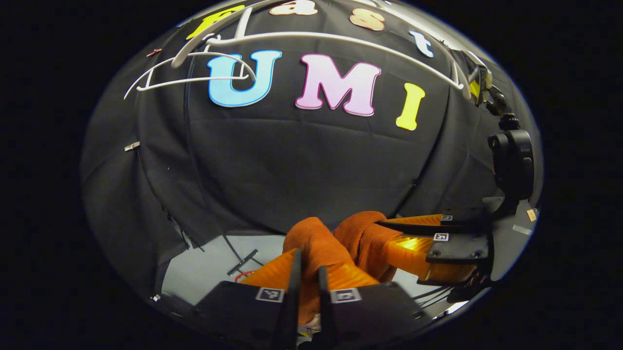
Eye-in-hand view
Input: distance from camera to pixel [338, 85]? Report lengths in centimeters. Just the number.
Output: 50.3
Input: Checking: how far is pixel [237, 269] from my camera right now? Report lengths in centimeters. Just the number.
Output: 75.9
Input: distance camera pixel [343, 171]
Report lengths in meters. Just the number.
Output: 0.747
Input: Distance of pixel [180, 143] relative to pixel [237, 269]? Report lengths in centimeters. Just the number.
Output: 91.2
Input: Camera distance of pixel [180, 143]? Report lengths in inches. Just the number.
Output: 22.0
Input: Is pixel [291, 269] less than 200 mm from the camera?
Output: yep
